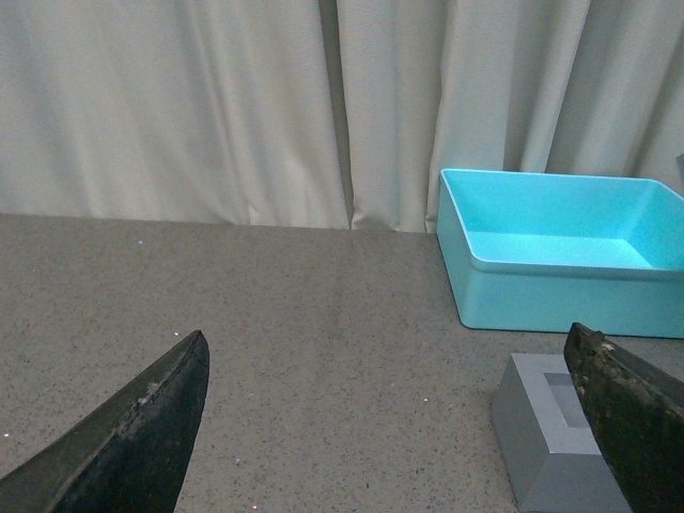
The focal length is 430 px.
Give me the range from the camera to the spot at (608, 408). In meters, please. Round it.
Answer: 0.08 meters
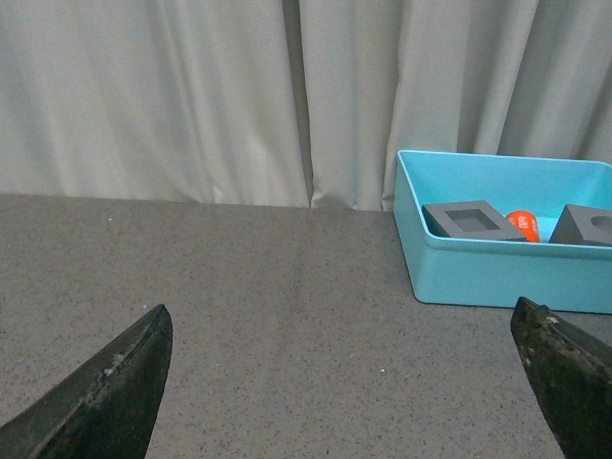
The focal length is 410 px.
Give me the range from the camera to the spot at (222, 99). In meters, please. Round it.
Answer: 0.59 meters
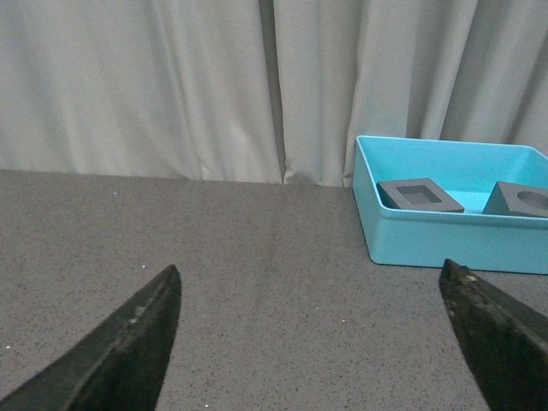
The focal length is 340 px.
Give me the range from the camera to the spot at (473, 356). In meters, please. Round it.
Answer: 0.09 meters
